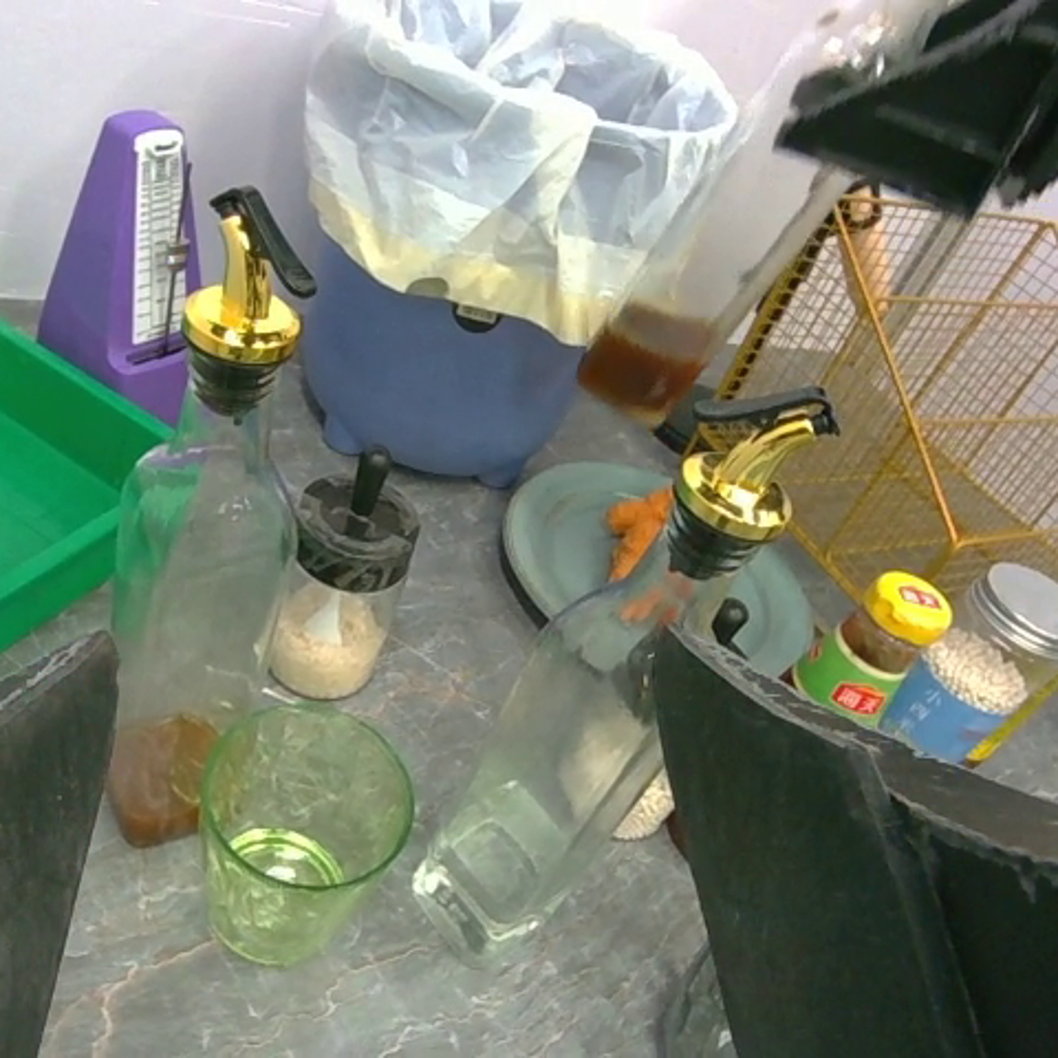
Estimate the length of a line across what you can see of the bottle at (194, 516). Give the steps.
True span ≈ 6.1 cm
Endpoints: (119, 511), (295, 524)
Span in pixels = √((295 - 119)² + (524 - 511)²) = 176 px
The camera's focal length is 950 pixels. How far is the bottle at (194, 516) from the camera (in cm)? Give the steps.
Depth = focal length · true span / span in pixels = 950 · 6.1 / 176 = 32.9 cm
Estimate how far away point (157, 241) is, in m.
0.564
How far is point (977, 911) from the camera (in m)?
0.067
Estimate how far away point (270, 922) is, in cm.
36.3
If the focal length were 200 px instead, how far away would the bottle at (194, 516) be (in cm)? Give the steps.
Depth = focal length · true span / span in pixels = 200 · 6.1 / 176 = 6.9 cm
